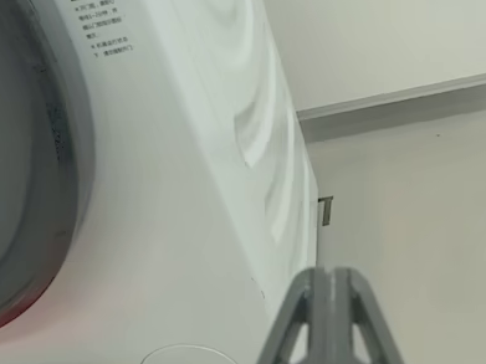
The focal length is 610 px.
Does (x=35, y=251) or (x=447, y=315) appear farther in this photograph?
(x=447, y=315)

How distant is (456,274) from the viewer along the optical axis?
2.423 ft

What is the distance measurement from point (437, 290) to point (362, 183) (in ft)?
1.050

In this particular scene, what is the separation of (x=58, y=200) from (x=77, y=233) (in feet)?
0.257

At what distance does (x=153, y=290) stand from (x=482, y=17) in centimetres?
74.1

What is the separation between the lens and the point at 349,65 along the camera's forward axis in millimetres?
1066

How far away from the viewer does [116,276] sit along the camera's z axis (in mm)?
545

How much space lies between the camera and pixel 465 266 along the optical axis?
74.6cm

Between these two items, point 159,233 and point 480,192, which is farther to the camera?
point 480,192

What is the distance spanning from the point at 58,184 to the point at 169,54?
0.391 feet

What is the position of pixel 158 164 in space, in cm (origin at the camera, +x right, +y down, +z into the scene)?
(-6.6, -1.2, 48.9)

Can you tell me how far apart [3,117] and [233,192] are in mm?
182

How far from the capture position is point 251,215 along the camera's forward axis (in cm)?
56.4

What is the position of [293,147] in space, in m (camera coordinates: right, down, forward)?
(0.067, -0.046, 0.857)

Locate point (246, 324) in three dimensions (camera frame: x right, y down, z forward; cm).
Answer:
(0.1, 13.4, 56.0)

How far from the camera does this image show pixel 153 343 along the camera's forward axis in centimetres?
58.0

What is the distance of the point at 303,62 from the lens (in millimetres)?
1075

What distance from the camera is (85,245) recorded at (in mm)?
532

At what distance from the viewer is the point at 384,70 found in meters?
1.062

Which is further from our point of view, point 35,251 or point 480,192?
point 480,192

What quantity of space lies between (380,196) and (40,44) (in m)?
0.650
